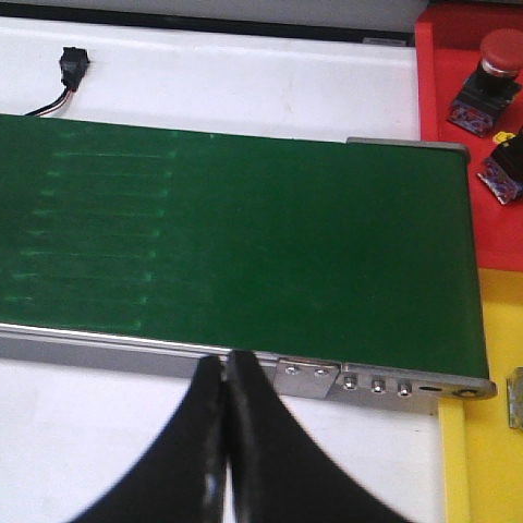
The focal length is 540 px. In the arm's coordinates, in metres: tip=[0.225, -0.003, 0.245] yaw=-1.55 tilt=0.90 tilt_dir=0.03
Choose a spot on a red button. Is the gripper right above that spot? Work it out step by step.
Red button: at (508, 49)
Spot straight below the gripper: (244, 494)
Error right in the picture ≈ 0.195 m
Error up in the picture ≈ 0.281 m
Picture right, in the arm's axes = (cos(yaw), sin(yaw)) = (cos(-1.55), sin(-1.55)) = (0.021, -1.000)
Picture up, in the arm's axes = (-sin(yaw), cos(yaw)) = (1.000, 0.021)
Move = error right × picture right + error up × picture up = 0.195 × (0.021, -1.000) + 0.281 × (1.000, 0.021) = (0.285, -0.189) m
Target = tip + move = (0.225, -0.003) + (0.285, -0.189) = (0.510, -0.192) m
Length of the move = √(0.285² + (-0.189)²) = 0.342 m
Lined up (within 0.02 m)? 0.342 ≥ 0.02, so no
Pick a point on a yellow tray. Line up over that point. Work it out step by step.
Yellow tray: at (508, 474)
Spot straight below the gripper: (244, 494)
Error right in the picture ≈ 0.156 m
Error up in the picture ≈ 0.017 m
Picture right, in the arm's axes = (cos(yaw), sin(yaw)) = (cos(-1.55), sin(-1.55)) = (0.021, -1.000)
Picture up, in the arm's axes = (-sin(yaw), cos(yaw)) = (1.000, 0.021)
Move = error right × picture right + error up × picture up = 0.156 × (0.021, -1.000) + 0.017 × (1.000, 0.021) = (0.020, -0.156) m
Target = tip + move = (0.225, -0.003) + (0.020, -0.156) = (0.245, -0.159) m
Length of the move = √(0.020² + (-0.156)²) = 0.157 m
Lined up already (within 0.02 m)? 0.157 ≥ 0.02, so no
